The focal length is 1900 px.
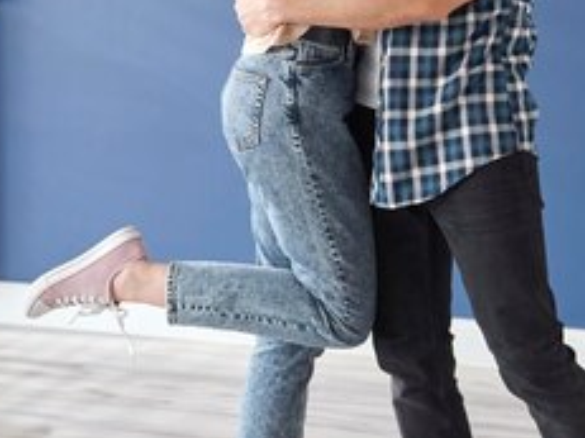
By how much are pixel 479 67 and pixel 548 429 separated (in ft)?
1.66

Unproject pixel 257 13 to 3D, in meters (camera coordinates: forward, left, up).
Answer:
(2.64, 0.05, 0.29)

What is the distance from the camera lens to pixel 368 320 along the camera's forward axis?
2719 millimetres

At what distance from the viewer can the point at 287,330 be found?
8.94ft

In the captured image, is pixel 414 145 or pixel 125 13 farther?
pixel 125 13

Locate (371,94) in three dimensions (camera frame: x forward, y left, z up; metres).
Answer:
(2.71, -0.11, 0.18)

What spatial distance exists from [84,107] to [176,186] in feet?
0.97

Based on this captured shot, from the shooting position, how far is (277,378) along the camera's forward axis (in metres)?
2.85

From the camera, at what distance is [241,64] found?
2724 mm

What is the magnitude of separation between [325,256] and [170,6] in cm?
189

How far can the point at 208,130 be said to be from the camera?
4.46 m

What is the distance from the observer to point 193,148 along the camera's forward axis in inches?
177

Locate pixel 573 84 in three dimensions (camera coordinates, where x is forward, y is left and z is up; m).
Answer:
(4.16, -0.61, 0.29)

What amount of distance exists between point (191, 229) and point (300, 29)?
75.0 inches

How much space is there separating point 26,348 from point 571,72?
141 cm

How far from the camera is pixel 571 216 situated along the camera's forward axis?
4206mm

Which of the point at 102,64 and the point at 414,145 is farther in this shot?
the point at 102,64

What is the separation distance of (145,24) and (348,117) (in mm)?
1830

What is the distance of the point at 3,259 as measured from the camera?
15.4ft

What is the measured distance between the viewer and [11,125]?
462cm

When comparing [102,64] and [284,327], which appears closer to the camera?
[284,327]
